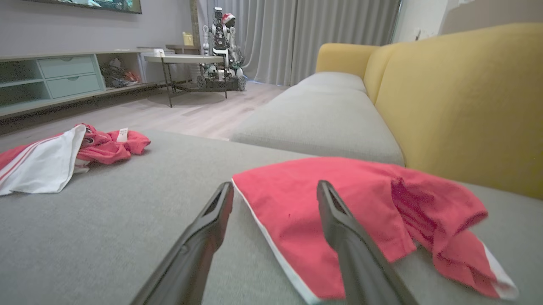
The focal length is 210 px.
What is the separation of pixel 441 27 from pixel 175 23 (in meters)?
3.012

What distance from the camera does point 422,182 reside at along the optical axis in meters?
0.229

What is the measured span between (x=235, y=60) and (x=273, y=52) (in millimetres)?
872

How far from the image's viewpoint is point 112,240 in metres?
0.240

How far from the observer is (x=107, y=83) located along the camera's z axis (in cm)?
202.8

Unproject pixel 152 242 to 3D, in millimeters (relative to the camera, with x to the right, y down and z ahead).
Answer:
(-136, 104, 238)

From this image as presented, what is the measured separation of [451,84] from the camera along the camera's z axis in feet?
1.598

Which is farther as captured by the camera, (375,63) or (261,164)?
(375,63)

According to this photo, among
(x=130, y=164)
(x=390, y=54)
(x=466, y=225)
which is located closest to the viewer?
(x=466, y=225)

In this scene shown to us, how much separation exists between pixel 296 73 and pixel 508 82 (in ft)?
10.781

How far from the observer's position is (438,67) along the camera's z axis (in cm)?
57.2

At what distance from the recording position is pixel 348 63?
2.409 meters

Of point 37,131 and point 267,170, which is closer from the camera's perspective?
point 267,170

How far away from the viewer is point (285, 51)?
3.395 metres

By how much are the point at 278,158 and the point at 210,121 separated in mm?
1446

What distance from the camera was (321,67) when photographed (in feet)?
8.486

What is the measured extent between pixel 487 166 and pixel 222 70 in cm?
288.6

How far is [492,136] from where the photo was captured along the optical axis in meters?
0.433

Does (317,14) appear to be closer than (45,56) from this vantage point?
No

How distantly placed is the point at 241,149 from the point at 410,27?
243.7 centimetres

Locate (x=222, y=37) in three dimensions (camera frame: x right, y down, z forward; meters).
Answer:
(-0.616, -1.445, 2.629)

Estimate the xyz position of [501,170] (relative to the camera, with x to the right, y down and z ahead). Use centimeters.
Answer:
(51.0, 4.1, 45.0)

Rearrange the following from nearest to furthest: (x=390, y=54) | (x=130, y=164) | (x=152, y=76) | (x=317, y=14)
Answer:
1. (x=130, y=164)
2. (x=390, y=54)
3. (x=152, y=76)
4. (x=317, y=14)
